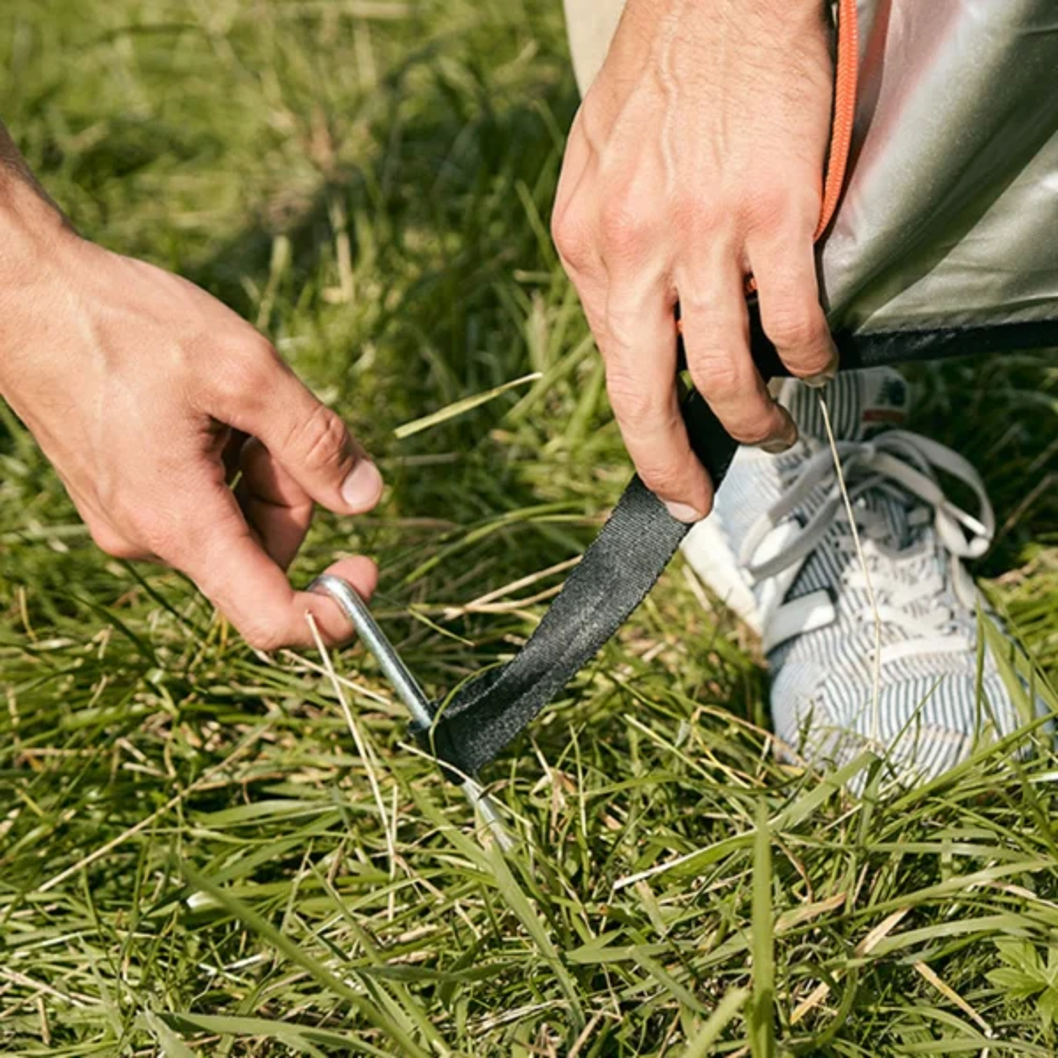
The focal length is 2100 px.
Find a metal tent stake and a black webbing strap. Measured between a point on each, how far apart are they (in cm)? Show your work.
Metal tent stake: pixel (404, 686), depth ≈ 75.8 cm
Black webbing strap: pixel (573, 616), depth ≈ 75.1 cm
Difference in the image plane ≈ 6.6 cm
Depth difference = 75.8 − 75.1 = 0.7 cm
Distance = √(difference in the image plane² + depth difference²) = √(6.6² + 0.7²) = 6.6 cm
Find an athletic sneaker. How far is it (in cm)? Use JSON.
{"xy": [829, 584], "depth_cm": 87.6}
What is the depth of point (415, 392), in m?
1.038
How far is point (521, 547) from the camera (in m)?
0.937
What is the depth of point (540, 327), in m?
1.033
